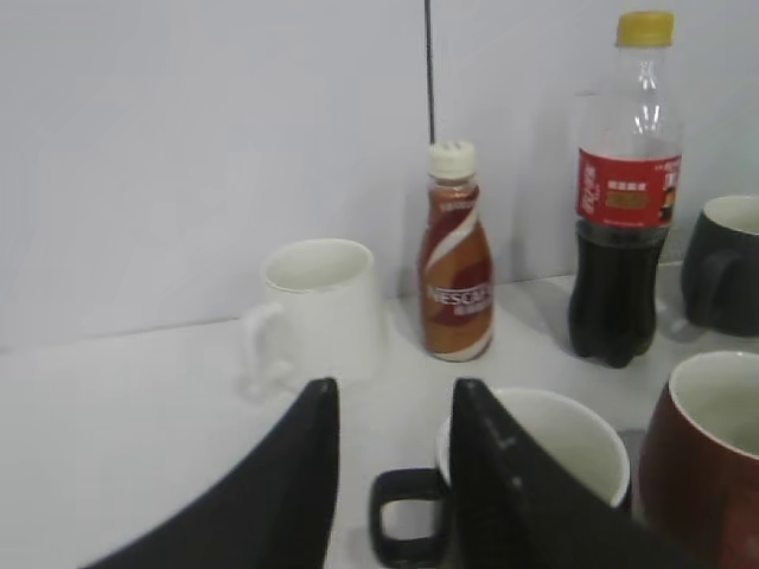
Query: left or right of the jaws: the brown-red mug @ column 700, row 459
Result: right
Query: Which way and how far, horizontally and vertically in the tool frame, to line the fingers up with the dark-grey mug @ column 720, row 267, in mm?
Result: right by 235mm / down by 77mm
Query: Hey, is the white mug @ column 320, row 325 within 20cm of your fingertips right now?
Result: no
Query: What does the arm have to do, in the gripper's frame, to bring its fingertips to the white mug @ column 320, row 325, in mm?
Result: left by 43mm / down by 106mm / forward by 250mm
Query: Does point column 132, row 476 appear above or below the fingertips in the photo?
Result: below
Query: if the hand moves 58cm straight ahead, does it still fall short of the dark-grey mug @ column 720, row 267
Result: no
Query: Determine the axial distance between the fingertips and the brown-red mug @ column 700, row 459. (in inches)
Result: 4.3in
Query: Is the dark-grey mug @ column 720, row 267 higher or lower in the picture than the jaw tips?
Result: higher
